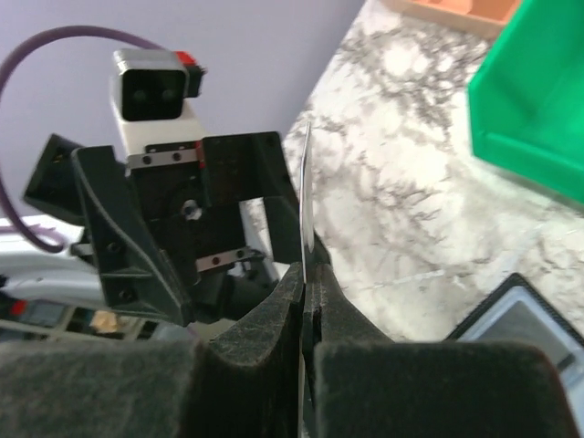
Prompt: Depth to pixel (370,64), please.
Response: It's about 58.8 cm away.

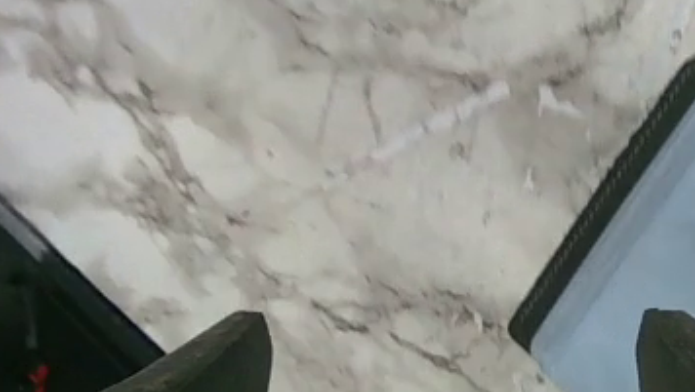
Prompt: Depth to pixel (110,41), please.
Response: It's about 43.5 cm away.

